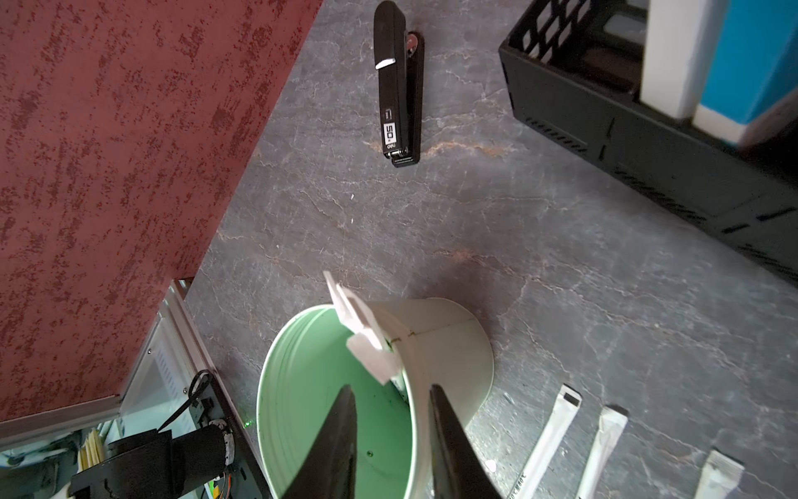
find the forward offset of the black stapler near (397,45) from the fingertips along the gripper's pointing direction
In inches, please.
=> 10.8 in
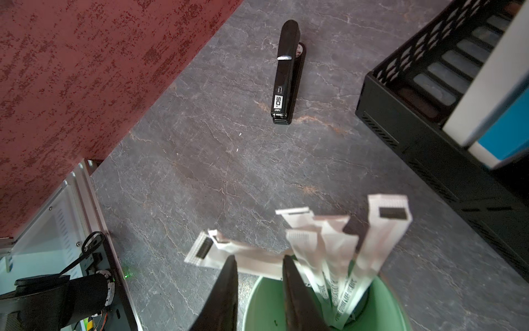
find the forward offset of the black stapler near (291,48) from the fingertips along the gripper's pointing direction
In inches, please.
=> 10.7 in
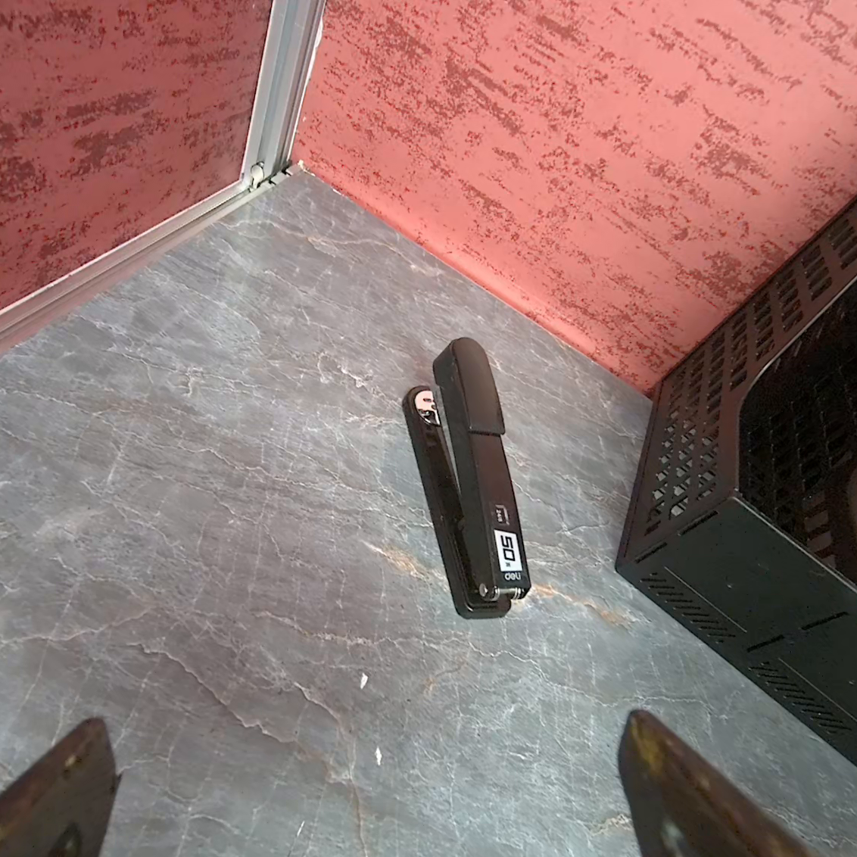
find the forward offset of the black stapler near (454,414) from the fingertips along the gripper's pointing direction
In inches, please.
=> 8.3 in
